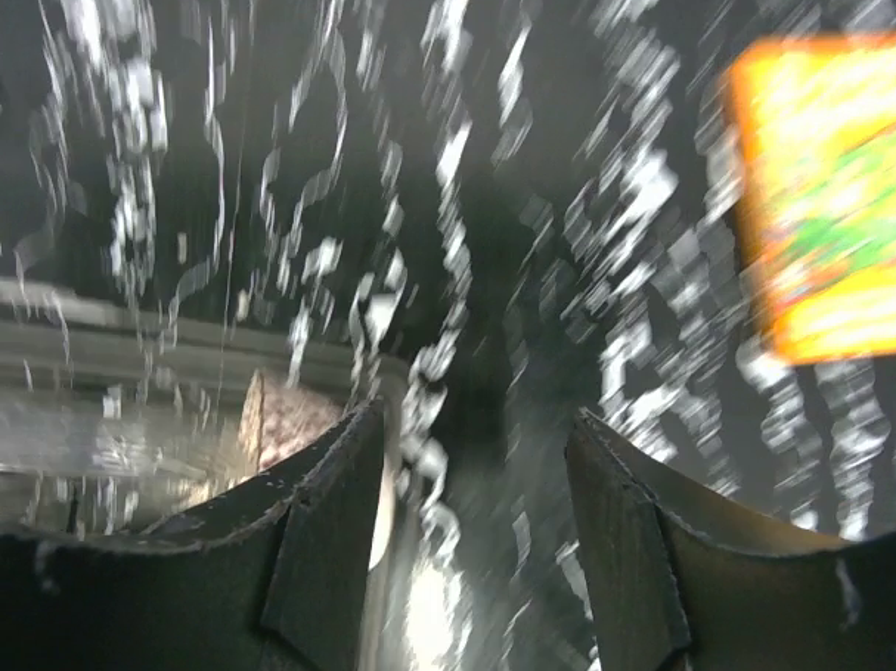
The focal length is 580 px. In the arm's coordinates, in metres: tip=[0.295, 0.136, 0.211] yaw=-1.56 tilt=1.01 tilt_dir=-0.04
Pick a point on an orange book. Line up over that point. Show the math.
Orange book: at (837, 115)
Going straight down, the gripper lands at: (451, 426)
Error right in the image ≈ 0.246 m
Error up in the image ≈ 0.192 m
Image right, in the arm's axes = (cos(yaw), sin(yaw)) = (cos(-1.56), sin(-1.56)) = (0.011, -1.000)
Image up, in the arm's axes = (-sin(yaw), cos(yaw)) = (1.000, 0.011)
Move = error right × image right + error up × image up = 0.246 × (0.011, -1.000) + 0.192 × (1.000, 0.011) = (0.195, -0.244) m
Target = tip + move = (0.295, 0.136) + (0.195, -0.244) = (0.490, -0.108) m
Distance to move = √(0.195² + (-0.244)²) = 0.312 m
Lined up before the move (within 0.02 m)? 0.312 ≥ 0.02, so no
